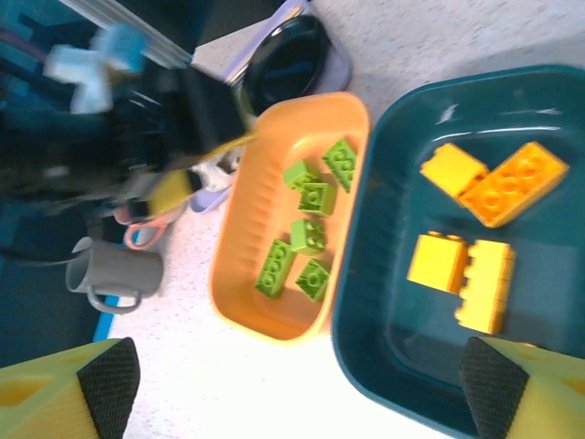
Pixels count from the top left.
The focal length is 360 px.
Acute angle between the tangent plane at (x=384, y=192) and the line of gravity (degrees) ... 7
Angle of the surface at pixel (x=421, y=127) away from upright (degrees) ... 8
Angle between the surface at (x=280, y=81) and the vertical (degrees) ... 87
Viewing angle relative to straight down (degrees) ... 43
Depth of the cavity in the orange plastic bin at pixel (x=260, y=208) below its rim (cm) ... 6.2
